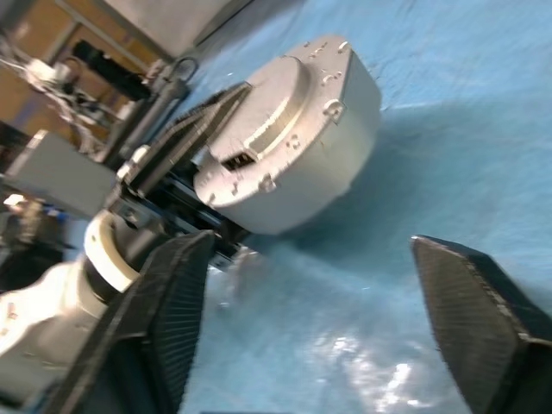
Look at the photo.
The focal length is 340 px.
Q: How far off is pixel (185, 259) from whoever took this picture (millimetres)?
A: 80
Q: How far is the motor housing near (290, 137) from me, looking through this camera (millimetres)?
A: 120
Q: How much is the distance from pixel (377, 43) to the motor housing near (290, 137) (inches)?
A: 6.7
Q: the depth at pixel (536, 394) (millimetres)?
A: 60
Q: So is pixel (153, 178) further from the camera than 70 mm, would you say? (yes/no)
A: Yes
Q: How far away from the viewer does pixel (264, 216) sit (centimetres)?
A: 13.0
